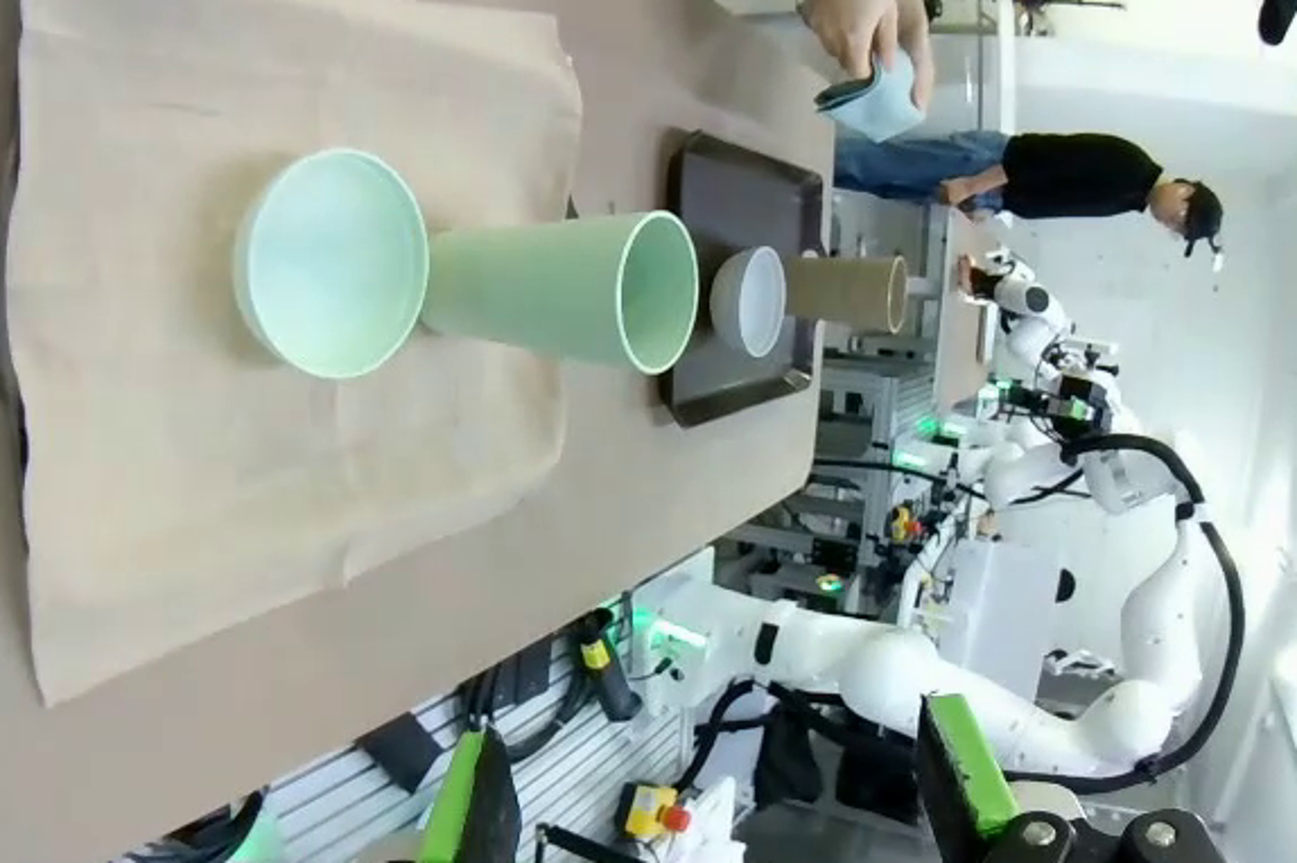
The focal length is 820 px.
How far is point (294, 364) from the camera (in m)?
0.41
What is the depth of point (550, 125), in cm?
63.8
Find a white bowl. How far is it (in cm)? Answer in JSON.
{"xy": [746, 297], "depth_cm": 90.0}
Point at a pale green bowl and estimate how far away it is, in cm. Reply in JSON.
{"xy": [331, 279], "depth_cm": 43.2}
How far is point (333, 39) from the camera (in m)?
0.42
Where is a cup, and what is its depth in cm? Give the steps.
Position in the image: (602, 290)
Opposite edges: (560, 222), (560, 355)
Size in pixels = 355 - 222 = 133 px
Actual size ≈ 7.6 cm
Distance from the camera = focal length · actual size / size in pixels = 820 · 7.6 / 133 = 46.9 cm
